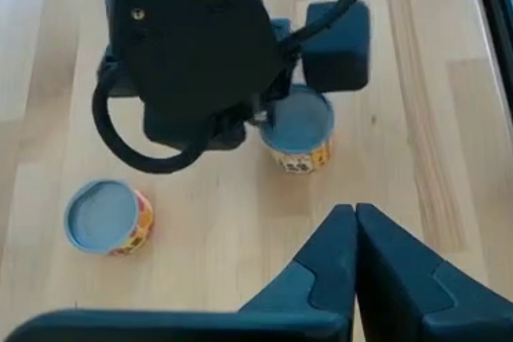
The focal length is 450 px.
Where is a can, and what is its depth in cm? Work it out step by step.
Position in the image: (109, 215)
Edges: (64, 217), (153, 217)
Size in pixels = 153 - 64 = 89 px
Physical size ≈ 7.2 cm
Distance = focal length · physical size / size in pixels = 450 · 7.2 / 89 = 36.4 cm
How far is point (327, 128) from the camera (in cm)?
35.8
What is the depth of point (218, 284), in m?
0.379
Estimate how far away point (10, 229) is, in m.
0.409
